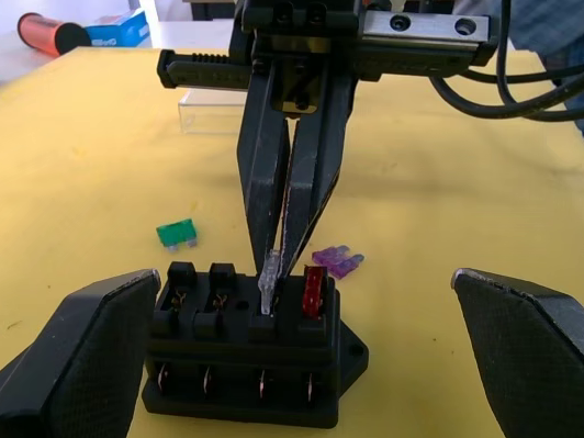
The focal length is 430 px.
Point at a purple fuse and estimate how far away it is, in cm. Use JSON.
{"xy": [335, 258], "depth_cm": 19.3}
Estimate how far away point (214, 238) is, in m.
0.212
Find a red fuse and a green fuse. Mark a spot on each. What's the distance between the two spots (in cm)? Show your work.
Red fuse: at (313, 272), depth ≈ 13.7 cm
Green fuse: at (179, 233), depth ≈ 21.6 cm
Difference across the image ≈ 6.0 cm
Depth difference = 21.6 − 13.7 = 7.9 cm
Total distance = √(difference across the image² + depth difference²) = √(6.0² + 7.9²) = 9.9 cm
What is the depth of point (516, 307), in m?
0.077
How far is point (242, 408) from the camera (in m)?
0.133
